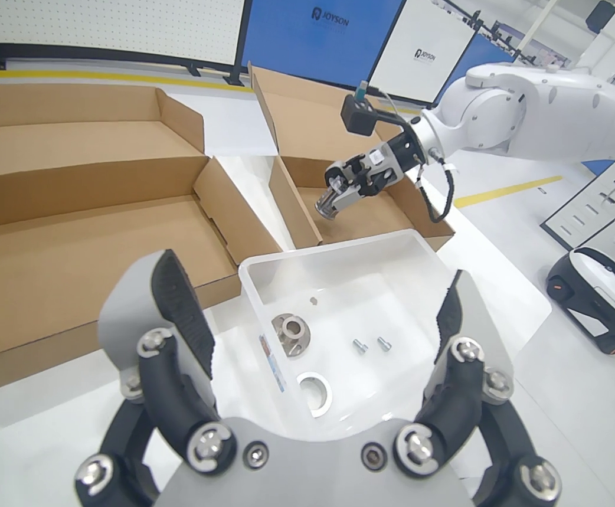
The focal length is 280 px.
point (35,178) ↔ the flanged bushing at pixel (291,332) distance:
363 mm
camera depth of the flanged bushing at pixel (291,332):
373 mm
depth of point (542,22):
3310 mm
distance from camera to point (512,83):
336 mm
